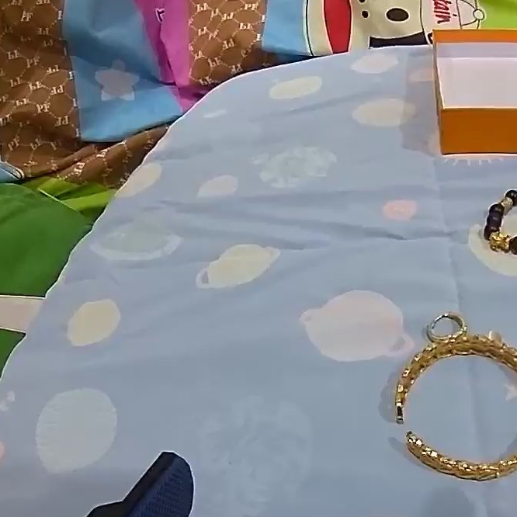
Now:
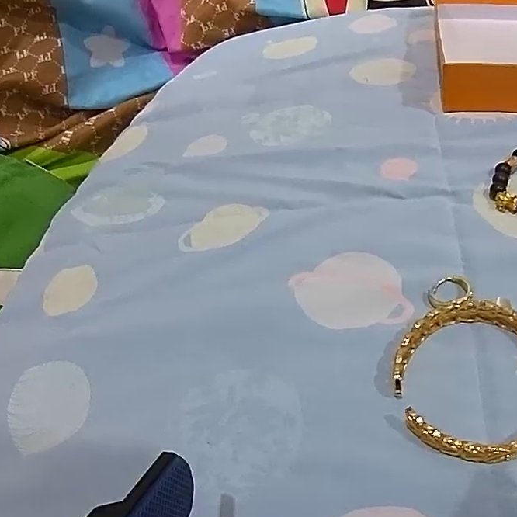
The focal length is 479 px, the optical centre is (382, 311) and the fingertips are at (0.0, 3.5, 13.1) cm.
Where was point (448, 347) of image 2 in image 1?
[444, 377]
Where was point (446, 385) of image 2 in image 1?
[442, 411]
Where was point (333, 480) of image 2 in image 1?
[339, 495]
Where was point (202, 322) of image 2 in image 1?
[219, 354]
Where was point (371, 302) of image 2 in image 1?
[374, 336]
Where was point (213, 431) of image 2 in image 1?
[233, 453]
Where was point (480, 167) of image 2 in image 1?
[475, 207]
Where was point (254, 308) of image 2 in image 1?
[265, 341]
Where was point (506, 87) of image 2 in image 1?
[501, 129]
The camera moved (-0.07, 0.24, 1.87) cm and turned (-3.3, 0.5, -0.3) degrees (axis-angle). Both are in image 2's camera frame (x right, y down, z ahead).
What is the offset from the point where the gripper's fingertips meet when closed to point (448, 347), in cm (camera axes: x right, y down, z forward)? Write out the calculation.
In image 1: (444, 377)
Lens distortion: small
Corrected for the turn = (444, 377) rotated by (3.3, -0.5, 0.3) degrees = (439, 349)
Shift in x = 439 - 448 = -9 px, too small to triangulate
Estimated depth ≈ 16.9 cm
Right of the camera = (x - centre x) * depth / focal length = (448 - 382) * 16.9 / 479 = 2.3 cm
Down from the camera = (y - centre y) * depth / focal length = (347 - 311) * 16.9 / 479 = 1.3 cm
From the fingertips = (right, down, depth) - fingertips = (2.3, 1.3, 16.9) - (0.0, 3.5, 13.1) = (2.3, -2.2, 3.8) cm
Is that point where the fingertips would close? no
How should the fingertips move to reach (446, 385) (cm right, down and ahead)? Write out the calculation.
In image 1: (442, 411)
Lens distortion: small
Corrected for the turn = (442, 411) rotated by (3.3, -0.5, 0.3) degrees = (437, 383)
Shift in x = 437 - 446 = -9 px, too small to triangulate
Estimated depth ≈ 15.9 cm
Right of the camera = (x - centre x) * depth / focal length = (446 - 382) * 15.9 / 479 = 2.1 cm
Down from the camera = (y - centre y) * depth / focal length = (385 - 311) * 15.9 / 479 = 2.5 cm
From the fingertips = (right, down, depth) - fingertips = (2.1, 2.5, 15.9) - (0.0, 3.5, 13.1) = (2.1, -1.0, 2.8) cm
Is that point where the fingertips would close? no
